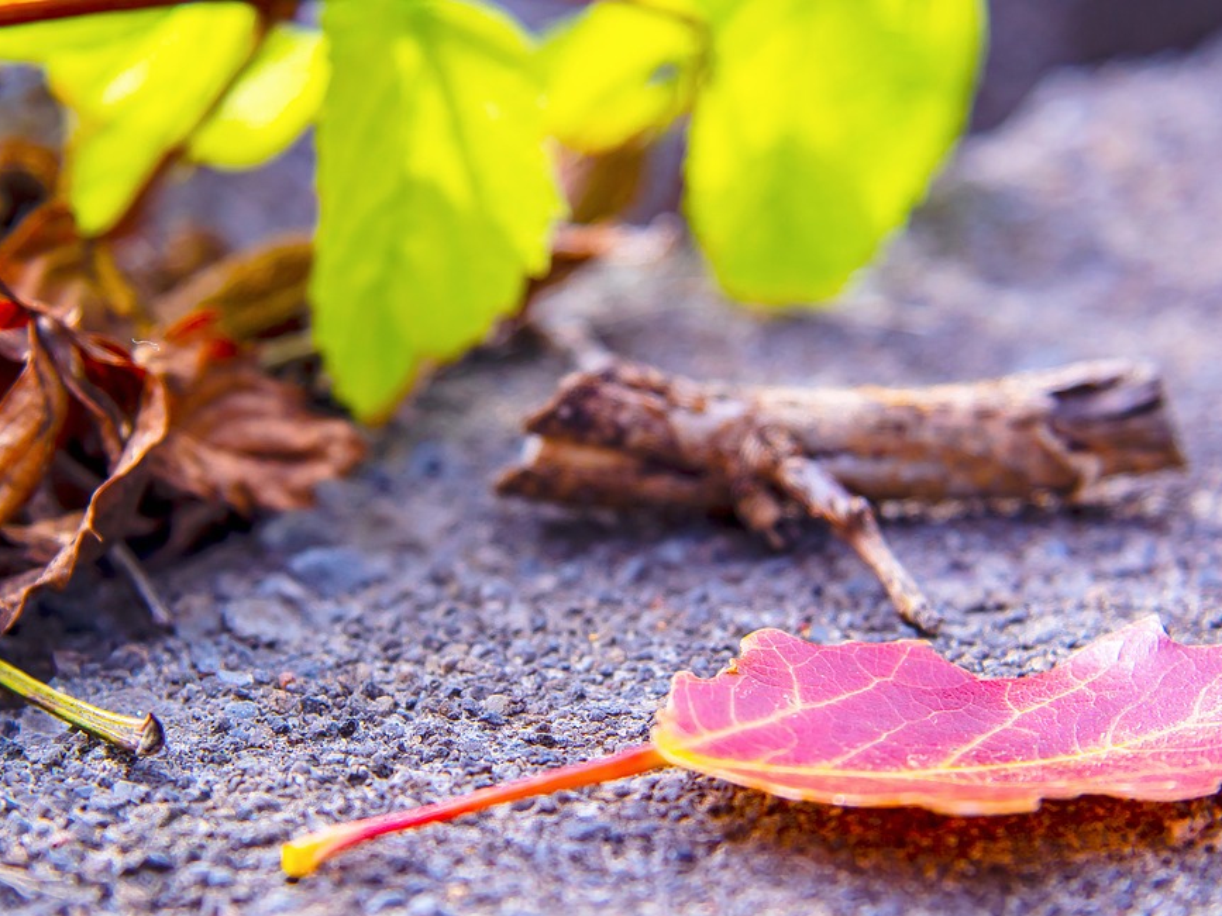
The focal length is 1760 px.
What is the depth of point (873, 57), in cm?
22.5
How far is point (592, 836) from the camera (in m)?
0.14
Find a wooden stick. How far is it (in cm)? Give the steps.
Position in the image: (844, 448)
Endpoints: (503, 475), (1174, 437)
Size in the image = sqrt((1174 - 503)**2 + (475 - 437)**2) = 672 px
Physical size ~ 7.6 cm
Distance from the camera = focal length * physical size / size in the image = 1760 * 7.6 / 672 = 19.9 cm
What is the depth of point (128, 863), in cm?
13.8
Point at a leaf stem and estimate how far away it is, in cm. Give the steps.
Position in the image: (460, 806)
Endpoints: (284, 856), (661, 756)
Size in the image = sqrt((661 - 284)**2 + (856 - 756)**2) = 390 px
Physical size ~ 3.0 cm
Distance from the camera = focal length * physical size / size in the image = 1760 * 3.0 / 390 = 13.5 cm
